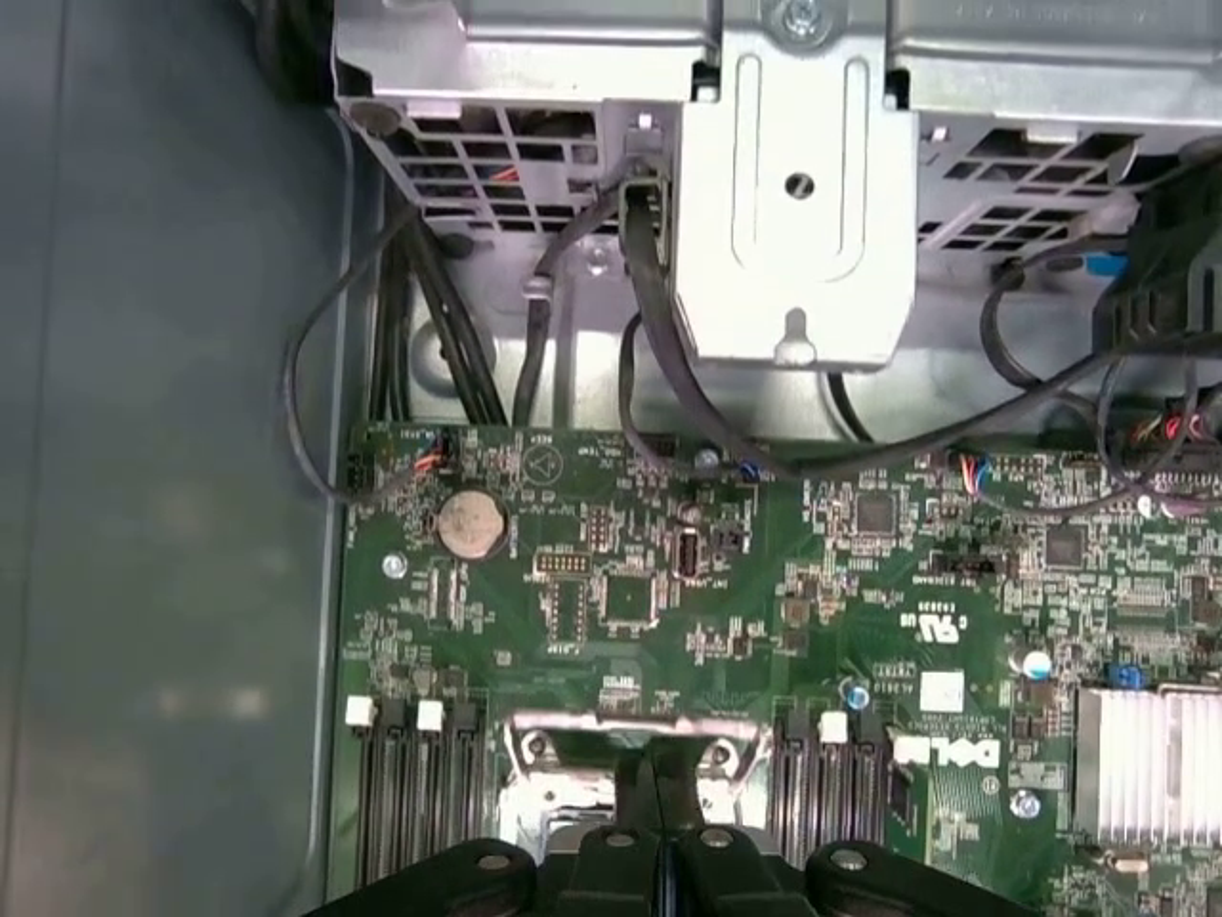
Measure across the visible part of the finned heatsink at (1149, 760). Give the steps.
Actual size ≈ 4.4 cm
Edges: (1147, 844), (1152, 695)
Size in the image = √((1152 - 1147)² + (844 - 695)²) = 149 px
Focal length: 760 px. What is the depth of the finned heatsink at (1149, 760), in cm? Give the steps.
Depth = focal length × actual size / size in the image = 760 × 4.4 / 149 = 22.4 cm
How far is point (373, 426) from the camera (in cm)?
23.6
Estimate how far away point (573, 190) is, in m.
0.206
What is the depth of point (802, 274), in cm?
15.2
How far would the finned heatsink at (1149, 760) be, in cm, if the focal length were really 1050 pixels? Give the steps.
Depth = focal length × actual size / size in the image = 1050 × 4.4 / 149 = 31.0 cm
